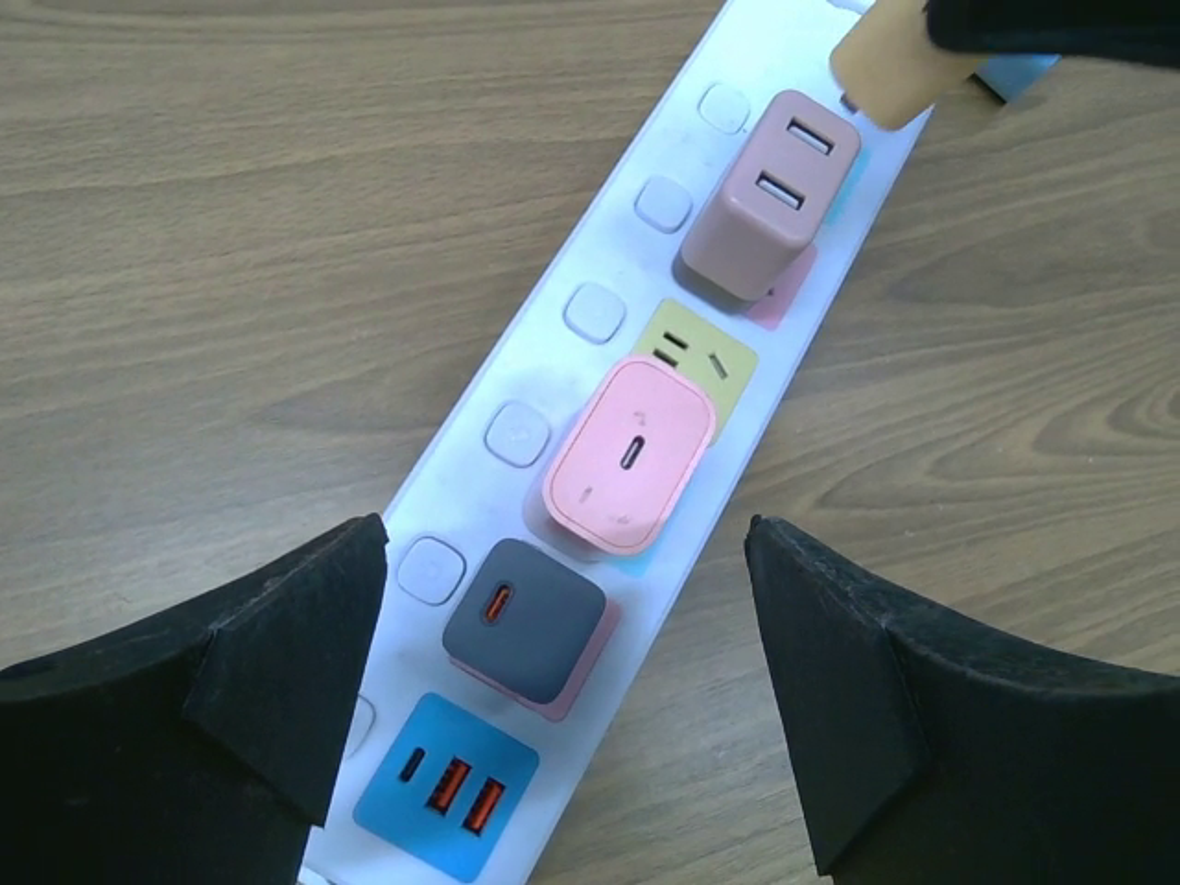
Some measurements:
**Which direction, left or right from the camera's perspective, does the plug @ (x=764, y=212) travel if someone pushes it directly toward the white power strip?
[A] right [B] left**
[B]

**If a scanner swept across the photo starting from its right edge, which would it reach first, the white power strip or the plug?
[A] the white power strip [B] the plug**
[B]

